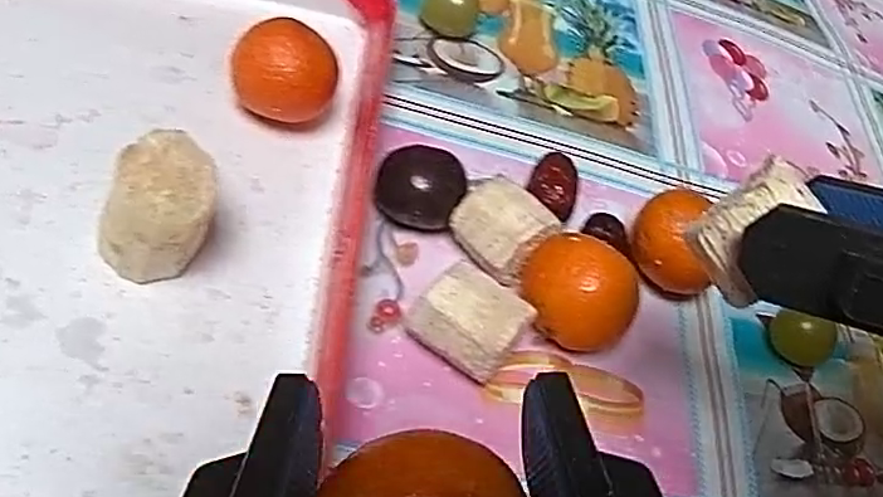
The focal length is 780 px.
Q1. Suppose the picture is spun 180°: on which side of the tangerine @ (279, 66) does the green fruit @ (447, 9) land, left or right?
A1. left

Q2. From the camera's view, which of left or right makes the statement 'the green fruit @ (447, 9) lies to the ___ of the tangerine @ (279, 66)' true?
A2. right

